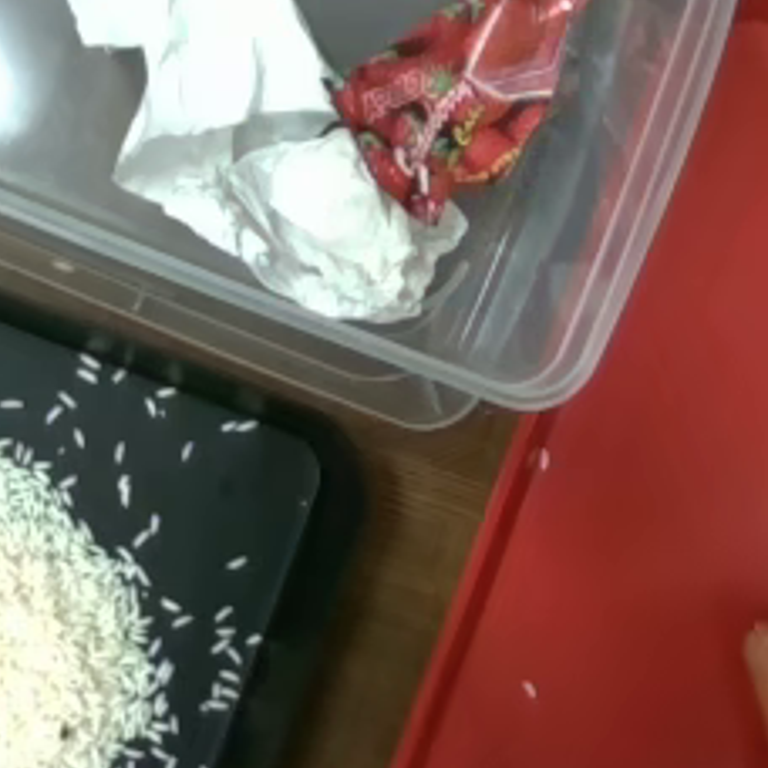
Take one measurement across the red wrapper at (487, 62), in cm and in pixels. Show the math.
Physical size ≈ 5.0 cm
Edge pixels: (450, 7), (534, 130)
Size in the image = √((534 − 450)² + (130 − 7)²) = 149 px
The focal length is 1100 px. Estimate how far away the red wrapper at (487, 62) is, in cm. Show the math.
Depth = focal length × physical size ÷ size in the image = 1100 × 5.0 ÷ 149 = 36.9 cm
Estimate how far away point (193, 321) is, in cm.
35.8
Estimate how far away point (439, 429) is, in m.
0.375
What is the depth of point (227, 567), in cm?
35.4
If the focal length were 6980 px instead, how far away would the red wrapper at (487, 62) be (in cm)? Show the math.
Depth = focal length × physical size ÷ size in the image = 6980 × 5.0 ÷ 149 = 234.2 cm
